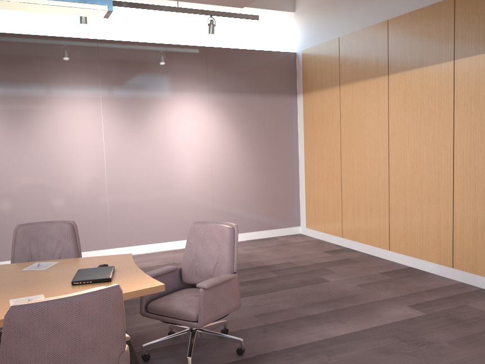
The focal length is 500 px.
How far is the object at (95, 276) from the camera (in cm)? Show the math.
Edges: (73, 277), (113, 273)
Physical size: about 25.6 cm
Size in the image = sqrt((113 - 73)^2 + (277 - 273)^2) = 40 px
Distance from the camera = focal length * physical size / size in the image = 500 * 25.6 / 40 = 320.0 cm
